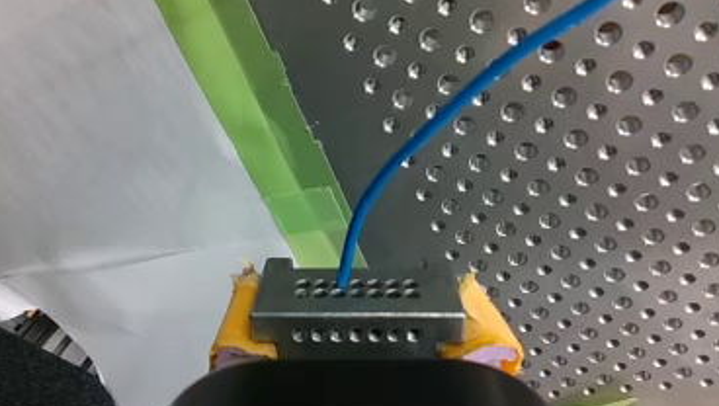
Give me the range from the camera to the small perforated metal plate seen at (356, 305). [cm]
11.2 centimeters or so.
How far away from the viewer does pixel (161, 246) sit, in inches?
14.2 inches.
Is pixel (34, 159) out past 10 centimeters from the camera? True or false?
True
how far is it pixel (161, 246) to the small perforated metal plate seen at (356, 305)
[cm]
About 27.6 centimeters.
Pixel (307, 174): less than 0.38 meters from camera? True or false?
True
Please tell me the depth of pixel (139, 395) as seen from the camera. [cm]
Pixel (139, 395) sits about 49.0 centimeters away.
